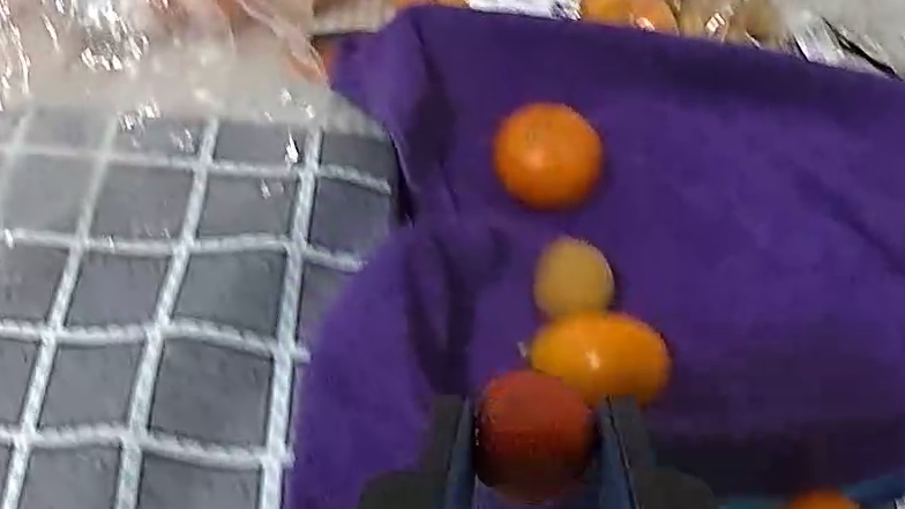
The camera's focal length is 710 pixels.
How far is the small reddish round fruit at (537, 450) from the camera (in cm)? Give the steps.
Physical span ≈ 2.2 cm
Opposite edges: (534, 369), (539, 497)
Span in the image = √((539 - 534)² + (497 - 369)²) = 128 px
Distance from the camera = focal length × physical span / span in the image = 710 × 2.2 / 128 = 12.2 cm
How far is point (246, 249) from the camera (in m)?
0.233
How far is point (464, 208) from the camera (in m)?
0.266
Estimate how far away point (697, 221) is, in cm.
29.3
